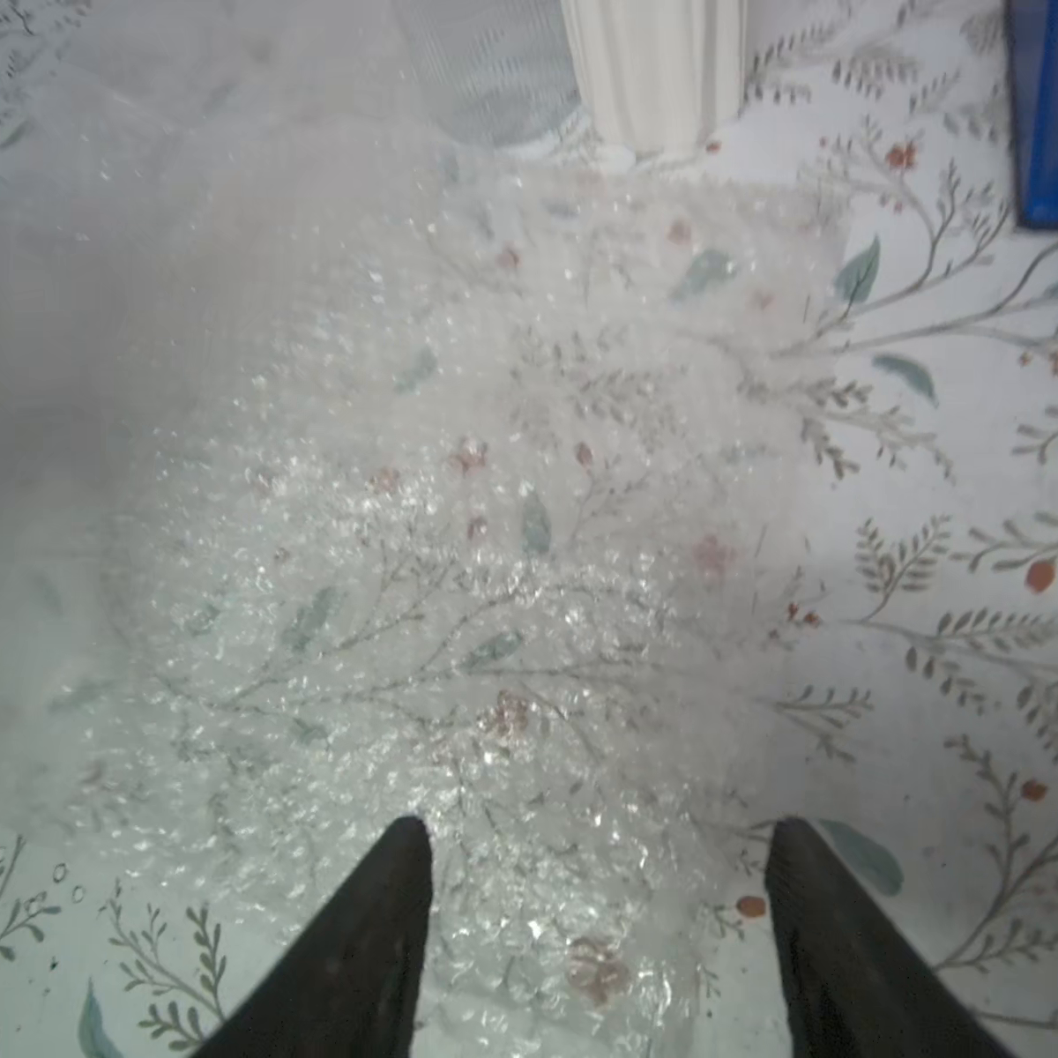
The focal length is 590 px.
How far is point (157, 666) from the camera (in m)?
0.24
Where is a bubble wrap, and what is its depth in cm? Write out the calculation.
Location: (286, 468)
Opposite edges: (195, 892), (327, 121)
Apparent size = sqrt((327 - 195)^2 + (892 - 121)^2) = 782 px
True size: about 35.4 cm
Distance = focal length * true size / apparent size = 590 * 35.4 / 782 = 26.7 cm
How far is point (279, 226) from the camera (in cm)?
31.3
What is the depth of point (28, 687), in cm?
24.7
